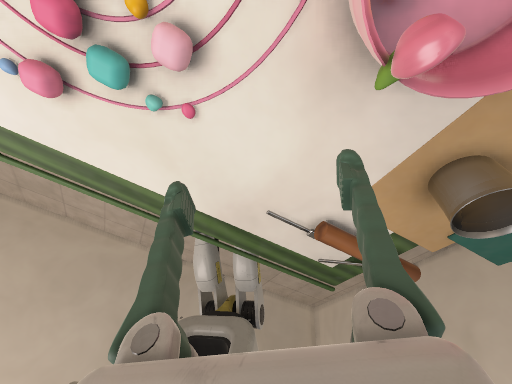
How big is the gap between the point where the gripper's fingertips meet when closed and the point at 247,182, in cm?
31.1

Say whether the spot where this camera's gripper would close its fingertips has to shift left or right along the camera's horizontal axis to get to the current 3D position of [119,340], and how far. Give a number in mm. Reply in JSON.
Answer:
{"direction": "left", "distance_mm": 52}

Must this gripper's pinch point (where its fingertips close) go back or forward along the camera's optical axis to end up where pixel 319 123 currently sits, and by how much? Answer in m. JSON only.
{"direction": "forward", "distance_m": 0.198}

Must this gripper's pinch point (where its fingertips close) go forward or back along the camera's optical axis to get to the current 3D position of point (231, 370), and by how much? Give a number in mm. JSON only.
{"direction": "back", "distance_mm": 128}

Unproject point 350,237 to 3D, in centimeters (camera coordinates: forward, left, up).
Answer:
(52.5, -23.6, -11.4)

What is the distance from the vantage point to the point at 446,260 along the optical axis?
1624 millimetres

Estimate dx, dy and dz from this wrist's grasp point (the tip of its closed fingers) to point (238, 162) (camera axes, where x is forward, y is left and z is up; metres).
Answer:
(0.276, 0.042, 0.056)

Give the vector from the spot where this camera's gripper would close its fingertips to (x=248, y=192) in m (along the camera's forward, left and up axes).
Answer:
(0.330, 0.022, -0.009)

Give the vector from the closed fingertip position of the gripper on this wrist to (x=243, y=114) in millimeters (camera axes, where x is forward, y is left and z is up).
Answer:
(204, 27, 133)

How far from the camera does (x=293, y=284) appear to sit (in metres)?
2.371

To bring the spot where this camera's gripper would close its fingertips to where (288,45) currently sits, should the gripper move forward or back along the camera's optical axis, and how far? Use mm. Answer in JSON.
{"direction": "forward", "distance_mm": 128}

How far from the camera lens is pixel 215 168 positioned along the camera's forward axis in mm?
471

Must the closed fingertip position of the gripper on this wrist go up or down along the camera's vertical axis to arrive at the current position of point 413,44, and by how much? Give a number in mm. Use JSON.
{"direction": "up", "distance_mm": 107}

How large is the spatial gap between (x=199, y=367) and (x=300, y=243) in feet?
1.936

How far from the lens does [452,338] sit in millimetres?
1404

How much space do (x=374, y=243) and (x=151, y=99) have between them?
1.342 ft

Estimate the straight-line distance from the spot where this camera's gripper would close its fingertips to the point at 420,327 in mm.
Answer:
134

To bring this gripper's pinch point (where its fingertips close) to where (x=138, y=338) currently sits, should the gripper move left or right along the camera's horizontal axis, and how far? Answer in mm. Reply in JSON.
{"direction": "left", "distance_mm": 43}

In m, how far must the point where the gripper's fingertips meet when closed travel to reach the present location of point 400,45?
0.165

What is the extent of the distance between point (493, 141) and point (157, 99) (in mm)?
582
